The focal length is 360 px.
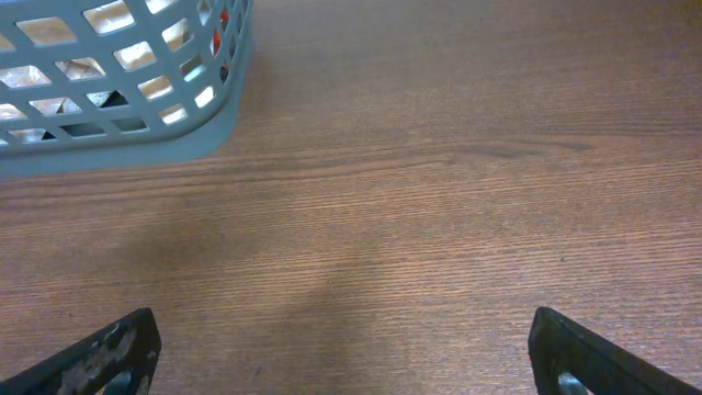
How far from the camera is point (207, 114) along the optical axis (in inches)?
10.22

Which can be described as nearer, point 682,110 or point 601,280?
point 601,280

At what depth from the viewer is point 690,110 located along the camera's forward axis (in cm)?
26.3

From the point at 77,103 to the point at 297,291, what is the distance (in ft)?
0.601

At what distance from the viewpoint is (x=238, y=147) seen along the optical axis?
289mm

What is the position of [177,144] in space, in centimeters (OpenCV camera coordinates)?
(-13.0, -4.0, 27.0)

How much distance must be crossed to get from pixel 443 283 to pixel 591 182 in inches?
4.95

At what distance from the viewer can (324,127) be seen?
292 mm

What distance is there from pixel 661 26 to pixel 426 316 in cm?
35.6

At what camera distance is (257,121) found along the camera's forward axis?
0.306 metres

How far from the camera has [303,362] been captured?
0.189 m

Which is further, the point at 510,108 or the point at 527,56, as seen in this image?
the point at 527,56

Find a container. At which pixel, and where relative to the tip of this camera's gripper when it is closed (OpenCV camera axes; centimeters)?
(110, 121), offset (-16.1, -8.6, 14.5)

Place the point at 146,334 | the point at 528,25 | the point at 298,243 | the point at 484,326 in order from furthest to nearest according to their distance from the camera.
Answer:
the point at 528,25, the point at 298,243, the point at 484,326, the point at 146,334

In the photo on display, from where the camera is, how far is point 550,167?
0.806ft

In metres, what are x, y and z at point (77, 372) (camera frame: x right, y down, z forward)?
(-0.049, 0.032, 0.064)

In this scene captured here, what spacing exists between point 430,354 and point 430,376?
0.010 metres

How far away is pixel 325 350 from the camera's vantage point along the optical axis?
0.627 feet
